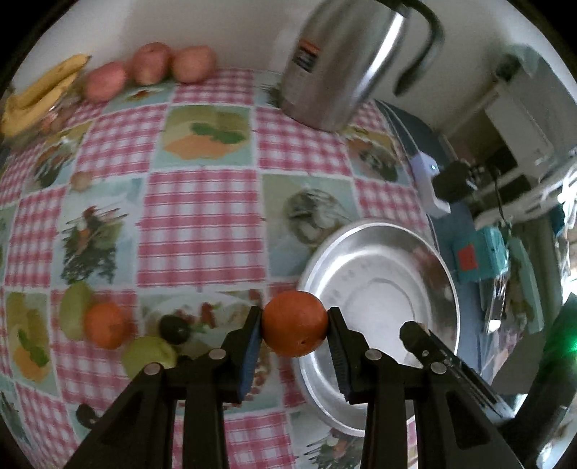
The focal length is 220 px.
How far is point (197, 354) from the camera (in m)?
0.167
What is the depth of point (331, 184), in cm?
26.0
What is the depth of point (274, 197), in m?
0.232
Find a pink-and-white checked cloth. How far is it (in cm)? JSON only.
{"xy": [119, 144], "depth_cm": 18.7}
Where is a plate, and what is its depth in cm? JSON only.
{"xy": [385, 277], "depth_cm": 24.6}
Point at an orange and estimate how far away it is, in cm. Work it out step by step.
Location: (295, 319)
Edge pixels: (262, 318), (326, 328)
Size in pixels = √((326 − 262)² + (328 − 318)²) = 65 px
Real size ≈ 3.3 cm
Depth = focal length × real size / size in pixels = 220 × 3.3 / 65 = 11.2 cm
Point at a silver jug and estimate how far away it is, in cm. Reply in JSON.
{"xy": [343, 70], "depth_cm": 19.4}
